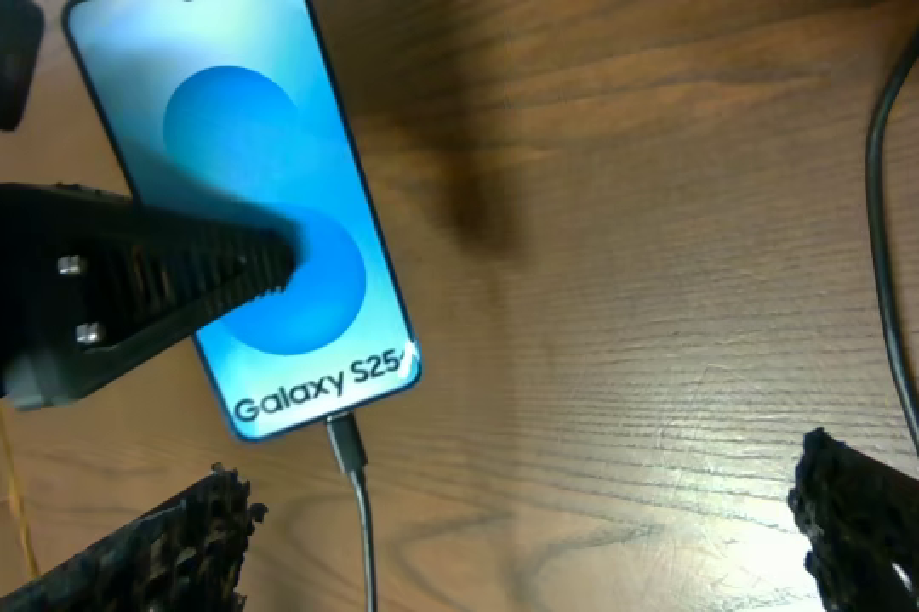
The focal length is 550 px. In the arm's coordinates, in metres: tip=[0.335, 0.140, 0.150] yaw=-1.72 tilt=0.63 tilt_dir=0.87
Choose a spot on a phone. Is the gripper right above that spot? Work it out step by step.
Phone: at (206, 70)
Where the gripper would land: (704, 350)
Offset right in the image ≈ -0.131 m
Offset up in the image ≈ 0.101 m
Image right, in the arm's axes = (cos(yaw), sin(yaw)) = (cos(-1.72), sin(-1.72)) = (-0.149, -0.989)
Image up, in the arm's axes = (-sin(yaw), cos(yaw)) = (0.989, -0.149)
Move = offset right × image right + offset up × image up = -0.131 × (-0.149, -0.989) + 0.101 × (0.989, -0.149) = (0.119, 0.115) m
Target = tip + move = (0.335, 0.140) + (0.119, 0.115) = (0.454, 0.255) m
Length of the move = √(0.119² + 0.115²) = 0.165 m
Lined up (within 0.02 m)? 0.165 ≥ 0.02, so no
